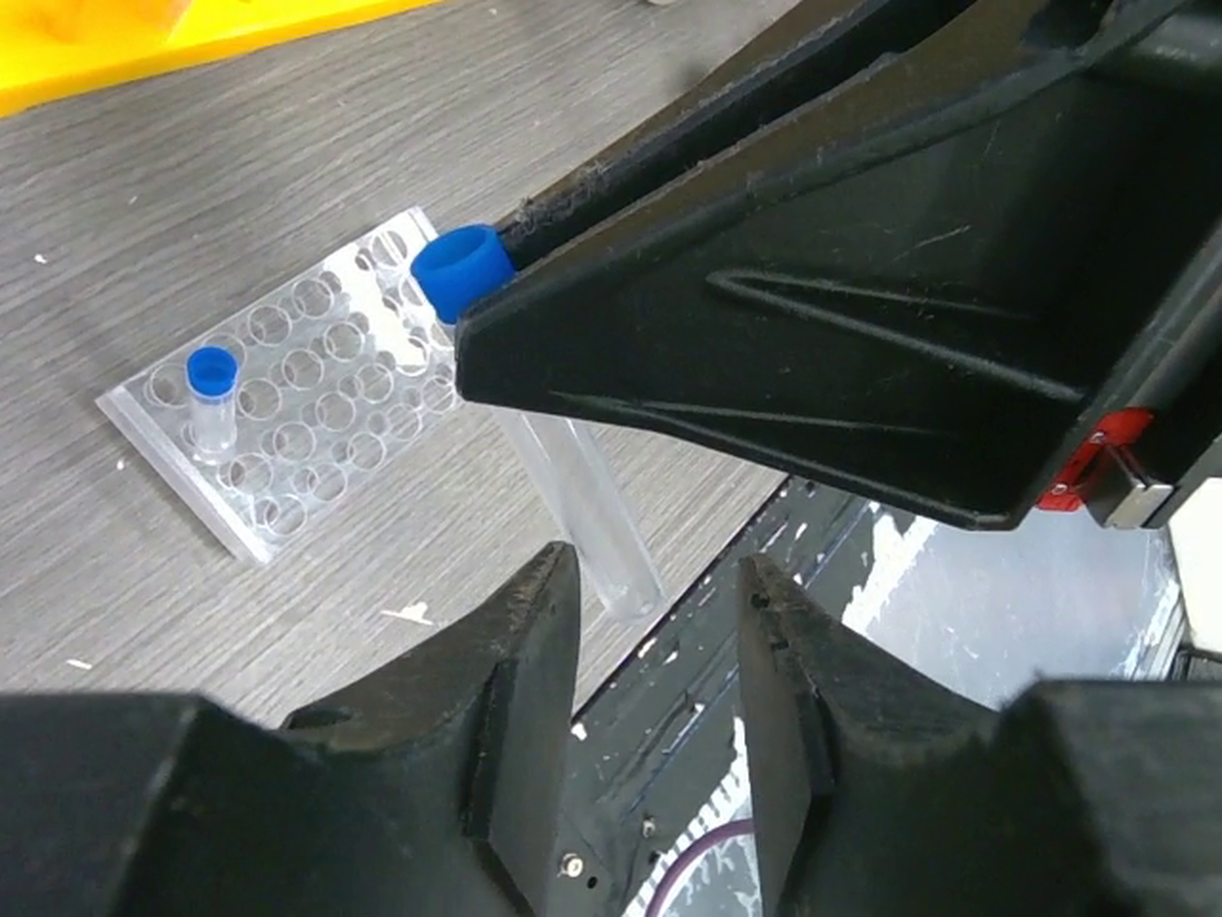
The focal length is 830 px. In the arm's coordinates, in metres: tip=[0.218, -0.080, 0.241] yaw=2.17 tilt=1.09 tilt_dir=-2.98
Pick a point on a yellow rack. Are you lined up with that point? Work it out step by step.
Yellow rack: at (12, 52)
Going straight down, the gripper lands at: (294, 534)
Error right in the image ≈ -0.093 m
Error up in the image ≈ 0.153 m
Image right, in the arm's axes = (cos(yaw), sin(yaw)) = (cos(2.17), sin(2.17)) = (-0.564, 0.826)
Image up, in the arm's axes = (-sin(yaw), cos(yaw)) = (-0.826, -0.564)
Move = error right × image right + error up × image up = -0.093 × (-0.564, 0.826) + 0.153 × (-0.826, -0.564) = (-0.074, -0.163) m
New position = tip + move = (0.218, -0.080) + (-0.074, -0.163) = (0.144, -0.243) m
Distance to move = √((-0.074)² + (-0.163)²) = 0.179 m
Lined up (within 0.02 m)? 0.179 ≥ 0.02, so no
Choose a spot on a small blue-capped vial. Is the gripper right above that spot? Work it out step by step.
Small blue-capped vial: at (210, 367)
Going straight down, the gripper lands at: (294, 534)
Error right in the image ≈ -0.046 m
Error up in the image ≈ 0.050 m
Image right, in the arm's axes = (cos(yaw), sin(yaw)) = (cos(2.17), sin(2.17)) = (-0.564, 0.826)
Image up, in the arm's axes = (-sin(yaw), cos(yaw)) = (-0.826, -0.564)
Move = error right × image right + error up × image up = -0.046 × (-0.564, 0.826) + 0.050 × (-0.826, -0.564) = (-0.015, -0.066) m
New position = tip + move = (0.218, -0.080) + (-0.015, -0.066) = (0.203, -0.146) m
Distance to move = √((-0.015)² + (-0.066)²) = 0.068 m
Lined up (within 0.02 m)? 0.068 ≥ 0.02, so no
